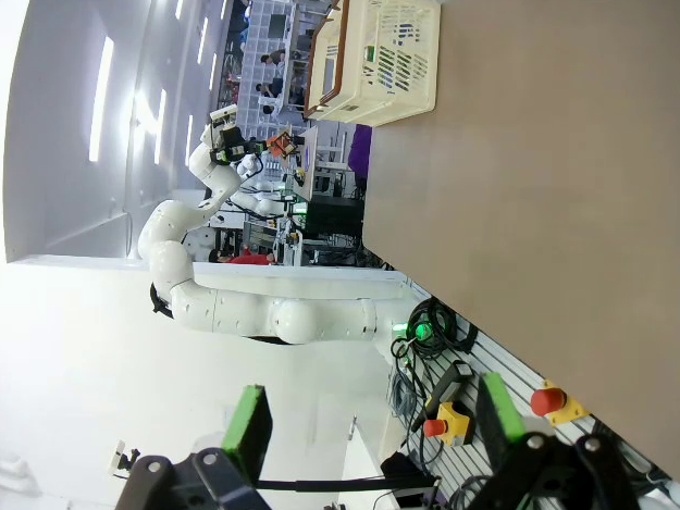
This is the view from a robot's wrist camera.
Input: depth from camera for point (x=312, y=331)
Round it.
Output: Around 36 inches.
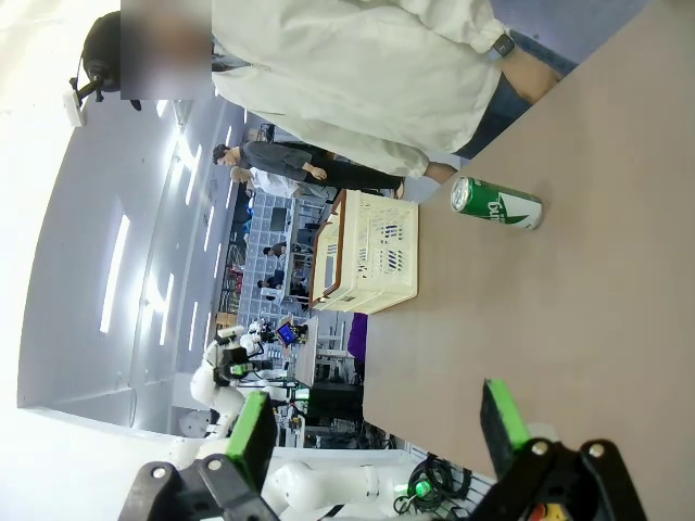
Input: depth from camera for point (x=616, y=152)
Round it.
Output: Around 16 inches.
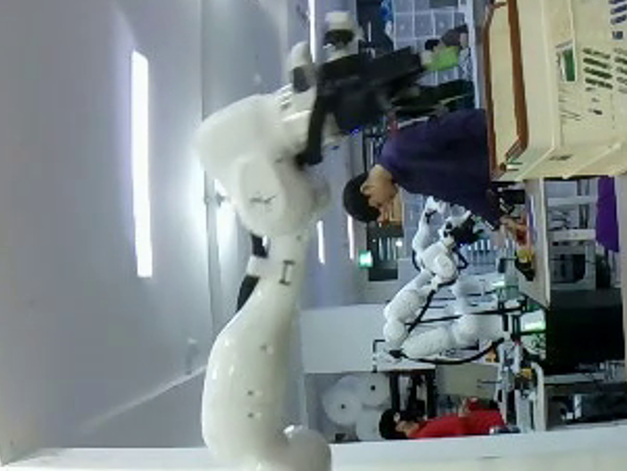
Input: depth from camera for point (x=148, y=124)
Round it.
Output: Around 138 inches.
